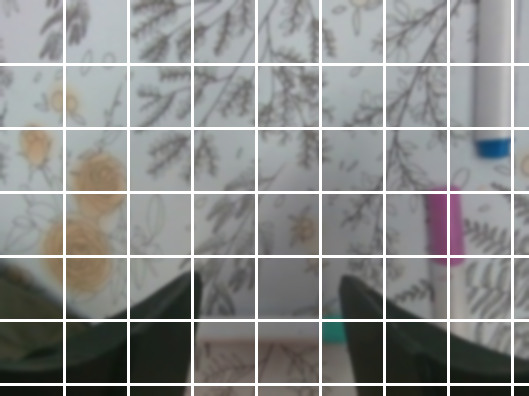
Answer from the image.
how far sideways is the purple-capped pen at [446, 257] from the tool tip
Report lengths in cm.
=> right: 7.0cm
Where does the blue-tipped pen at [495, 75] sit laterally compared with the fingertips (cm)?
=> right: 8.0cm
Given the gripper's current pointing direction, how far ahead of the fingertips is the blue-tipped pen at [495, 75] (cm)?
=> 5.0cm
